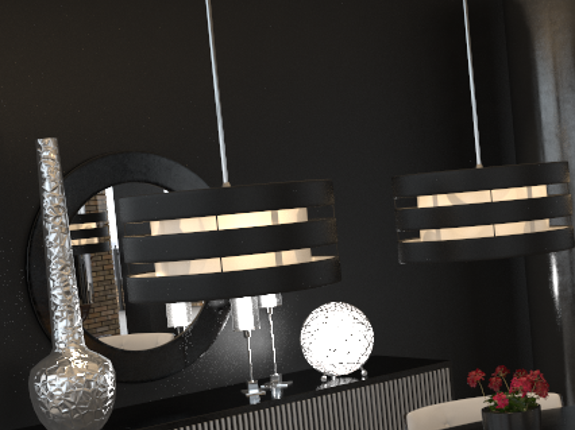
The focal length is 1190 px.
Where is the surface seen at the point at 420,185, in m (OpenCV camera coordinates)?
(0.38, -0.09, 3.40)

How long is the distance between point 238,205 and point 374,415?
3.02 meters

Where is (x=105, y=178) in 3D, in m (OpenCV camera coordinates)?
(-0.81, -0.16, 5.51)

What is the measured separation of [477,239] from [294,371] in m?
2.91

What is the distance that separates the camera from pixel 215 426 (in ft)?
16.8

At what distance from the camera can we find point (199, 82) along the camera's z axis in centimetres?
585

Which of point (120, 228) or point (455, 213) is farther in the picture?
point (120, 228)

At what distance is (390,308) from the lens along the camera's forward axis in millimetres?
6479

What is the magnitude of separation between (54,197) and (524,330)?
327 cm

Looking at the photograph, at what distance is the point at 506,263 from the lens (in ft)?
23.0

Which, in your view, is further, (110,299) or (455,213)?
(110,299)

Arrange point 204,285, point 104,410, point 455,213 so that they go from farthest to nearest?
point 104,410 > point 455,213 > point 204,285

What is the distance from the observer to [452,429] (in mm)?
4191

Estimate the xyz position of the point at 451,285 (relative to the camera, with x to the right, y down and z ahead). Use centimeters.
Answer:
(94, 40, 675)

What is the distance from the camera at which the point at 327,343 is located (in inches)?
220

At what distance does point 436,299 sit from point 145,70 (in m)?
2.13

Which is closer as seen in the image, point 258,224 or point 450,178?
point 258,224

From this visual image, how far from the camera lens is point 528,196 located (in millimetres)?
3413

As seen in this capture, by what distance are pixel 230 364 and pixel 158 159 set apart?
1059 millimetres

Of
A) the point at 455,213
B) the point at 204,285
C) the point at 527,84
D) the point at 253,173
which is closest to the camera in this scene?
the point at 204,285

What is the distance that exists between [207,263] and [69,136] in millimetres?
2734

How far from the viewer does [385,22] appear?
6550 millimetres

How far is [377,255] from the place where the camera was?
6439 millimetres
